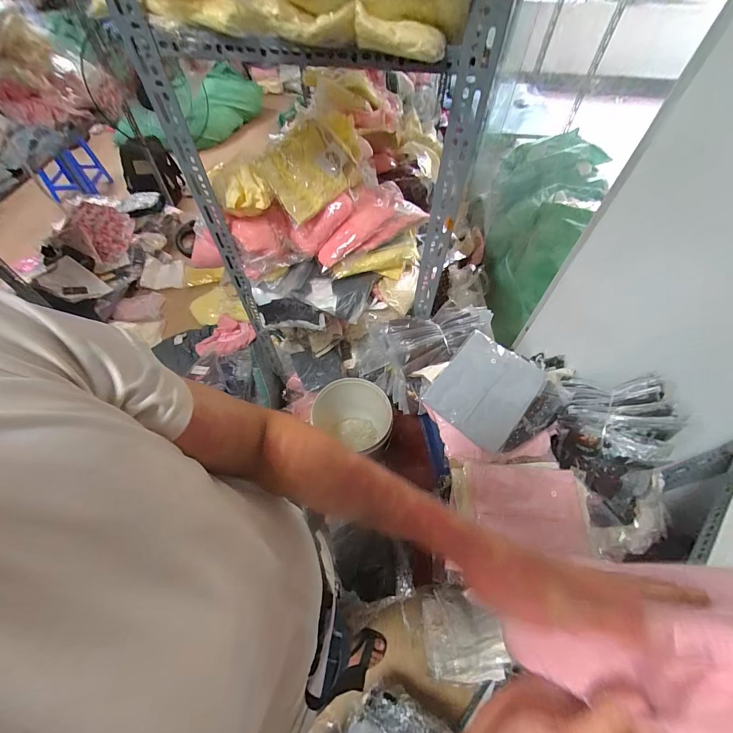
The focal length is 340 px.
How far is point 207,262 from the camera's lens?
106.3 centimetres

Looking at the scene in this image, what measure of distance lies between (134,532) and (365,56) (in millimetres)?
707

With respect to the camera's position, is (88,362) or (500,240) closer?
(88,362)

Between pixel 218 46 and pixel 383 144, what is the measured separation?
0.697 meters

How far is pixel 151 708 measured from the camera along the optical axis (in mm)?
170

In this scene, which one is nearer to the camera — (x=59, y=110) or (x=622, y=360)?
(x=622, y=360)

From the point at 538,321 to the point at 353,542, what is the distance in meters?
1.062

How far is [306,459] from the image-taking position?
1.155 ft

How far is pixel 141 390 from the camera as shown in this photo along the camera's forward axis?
0.243 m

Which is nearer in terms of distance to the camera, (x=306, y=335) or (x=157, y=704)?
(x=157, y=704)

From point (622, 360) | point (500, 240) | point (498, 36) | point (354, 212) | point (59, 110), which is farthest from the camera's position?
point (500, 240)

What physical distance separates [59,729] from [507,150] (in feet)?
9.505

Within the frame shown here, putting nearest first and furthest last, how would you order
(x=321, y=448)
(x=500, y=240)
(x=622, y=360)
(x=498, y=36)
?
(x=321, y=448), (x=498, y=36), (x=622, y=360), (x=500, y=240)

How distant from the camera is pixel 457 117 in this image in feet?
2.042

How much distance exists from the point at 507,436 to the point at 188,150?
94.3 cm

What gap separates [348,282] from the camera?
3.286 ft

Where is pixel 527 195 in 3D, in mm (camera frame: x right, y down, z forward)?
(963, -1022, 2008)

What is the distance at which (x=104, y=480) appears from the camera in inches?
7.73

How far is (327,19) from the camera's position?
48.3 centimetres

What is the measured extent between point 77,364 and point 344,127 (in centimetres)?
90.6

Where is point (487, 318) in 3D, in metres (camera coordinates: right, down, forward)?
(0.372, -0.148, 1.034)

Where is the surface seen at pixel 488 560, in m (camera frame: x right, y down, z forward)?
(0.092, 0.146, 0.253)

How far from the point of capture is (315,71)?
1.433 m
